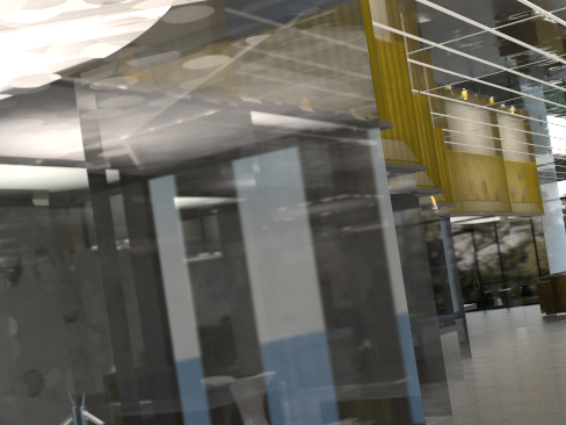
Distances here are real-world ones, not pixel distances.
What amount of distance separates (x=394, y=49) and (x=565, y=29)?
3264 millimetres

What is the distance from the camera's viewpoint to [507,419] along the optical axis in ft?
48.0

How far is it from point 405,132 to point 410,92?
0.81 metres

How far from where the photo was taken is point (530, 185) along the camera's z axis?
38832 millimetres

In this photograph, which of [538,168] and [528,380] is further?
[538,168]

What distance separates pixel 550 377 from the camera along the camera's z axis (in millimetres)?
19102

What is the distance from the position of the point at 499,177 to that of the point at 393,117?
794 inches

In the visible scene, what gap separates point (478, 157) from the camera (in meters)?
33.3

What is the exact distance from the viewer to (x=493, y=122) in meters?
26.9

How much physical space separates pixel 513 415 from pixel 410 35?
597cm

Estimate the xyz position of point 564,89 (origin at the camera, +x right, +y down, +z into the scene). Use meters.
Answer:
(6.25, -2.71, 23.58)

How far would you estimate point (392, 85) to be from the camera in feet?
51.0

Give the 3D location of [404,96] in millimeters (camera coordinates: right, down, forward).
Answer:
(1832, -1764, 15876)

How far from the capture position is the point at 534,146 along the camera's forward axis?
112 feet

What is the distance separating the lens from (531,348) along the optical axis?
25930 mm

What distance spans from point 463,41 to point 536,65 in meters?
3.70

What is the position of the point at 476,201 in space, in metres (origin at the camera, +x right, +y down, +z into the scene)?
(5.98, -0.29, 32.39)

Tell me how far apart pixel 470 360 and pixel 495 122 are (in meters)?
6.35

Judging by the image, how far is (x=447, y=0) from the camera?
46.6 ft
